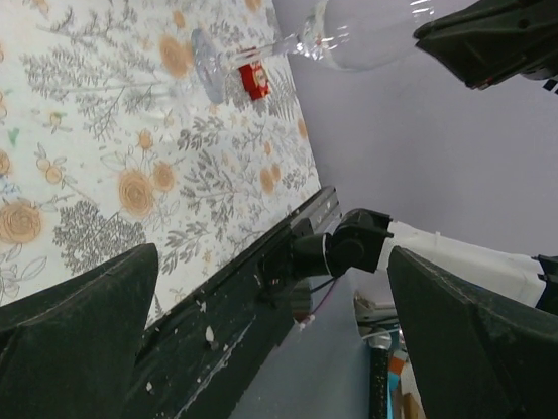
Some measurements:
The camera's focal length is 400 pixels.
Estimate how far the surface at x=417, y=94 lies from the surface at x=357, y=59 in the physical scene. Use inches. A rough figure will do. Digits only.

17

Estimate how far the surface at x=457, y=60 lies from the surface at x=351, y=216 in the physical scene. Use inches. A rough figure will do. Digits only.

10

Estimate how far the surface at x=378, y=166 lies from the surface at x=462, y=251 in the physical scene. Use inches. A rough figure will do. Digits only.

13

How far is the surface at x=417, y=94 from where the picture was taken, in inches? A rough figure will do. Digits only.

29

